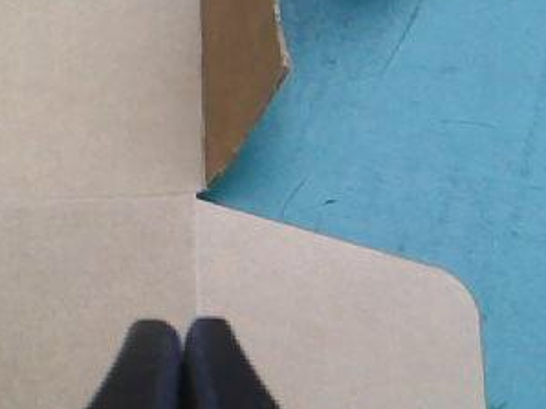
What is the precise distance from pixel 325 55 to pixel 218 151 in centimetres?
6.5

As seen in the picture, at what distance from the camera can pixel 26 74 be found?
13.72 inches

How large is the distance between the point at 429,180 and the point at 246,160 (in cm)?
6.8

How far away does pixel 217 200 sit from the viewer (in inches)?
13.63

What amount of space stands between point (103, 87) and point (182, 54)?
0.03 m

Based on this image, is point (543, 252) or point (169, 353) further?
point (543, 252)

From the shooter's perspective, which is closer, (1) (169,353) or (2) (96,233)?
(1) (169,353)

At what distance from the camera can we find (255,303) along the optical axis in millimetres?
337

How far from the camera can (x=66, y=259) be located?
0.34m

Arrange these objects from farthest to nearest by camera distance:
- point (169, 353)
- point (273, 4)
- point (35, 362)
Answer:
1. point (35, 362)
2. point (273, 4)
3. point (169, 353)

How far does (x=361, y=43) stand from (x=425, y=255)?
8.5 centimetres

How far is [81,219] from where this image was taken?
0.34 metres

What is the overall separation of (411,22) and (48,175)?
15.3 cm

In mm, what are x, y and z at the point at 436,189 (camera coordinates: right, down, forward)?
(60, -6, 348)

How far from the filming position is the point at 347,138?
35.0 centimetres

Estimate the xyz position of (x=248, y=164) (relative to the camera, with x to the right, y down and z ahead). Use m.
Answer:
(-0.009, -0.015, 0.348)

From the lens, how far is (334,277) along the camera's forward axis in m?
0.34

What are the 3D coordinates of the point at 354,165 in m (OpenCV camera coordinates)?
(0.031, -0.015, 0.348)

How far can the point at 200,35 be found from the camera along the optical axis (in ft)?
1.16

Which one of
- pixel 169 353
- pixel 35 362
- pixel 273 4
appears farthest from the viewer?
pixel 35 362

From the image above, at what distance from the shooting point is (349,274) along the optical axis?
0.34 m

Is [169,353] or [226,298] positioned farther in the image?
[226,298]

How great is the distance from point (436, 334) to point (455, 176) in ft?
0.19
